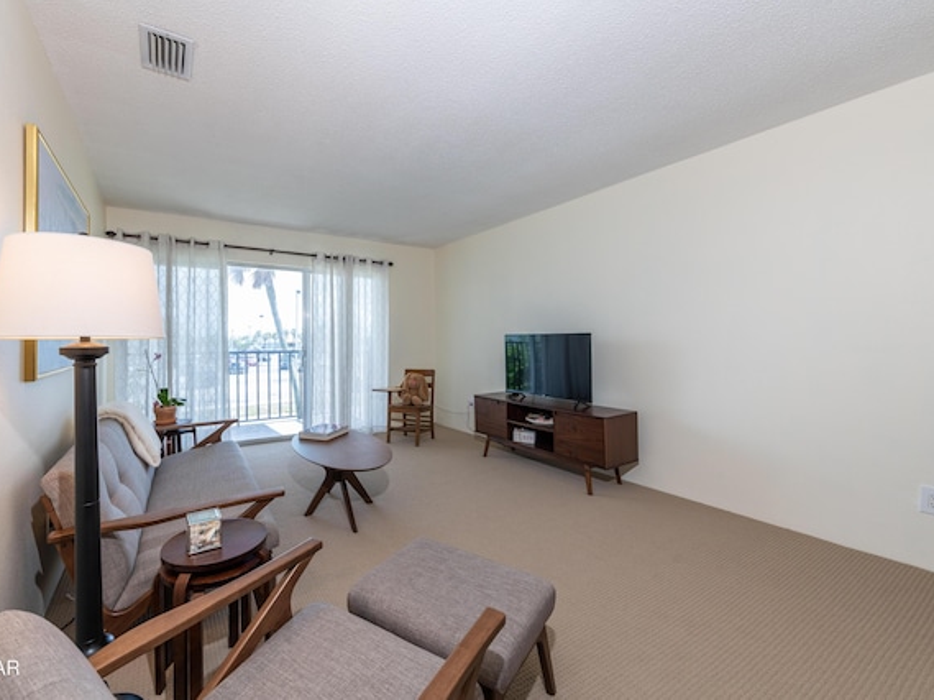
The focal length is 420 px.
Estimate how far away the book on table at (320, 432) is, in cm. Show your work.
Opposite edges: (298, 432), (348, 432)
True size ≈ 38.8 cm
Size in the image = 348 - 298 = 50 px
Distance = focal length * true size / size in the image = 420 * 38.8 / 50 = 325.9 cm
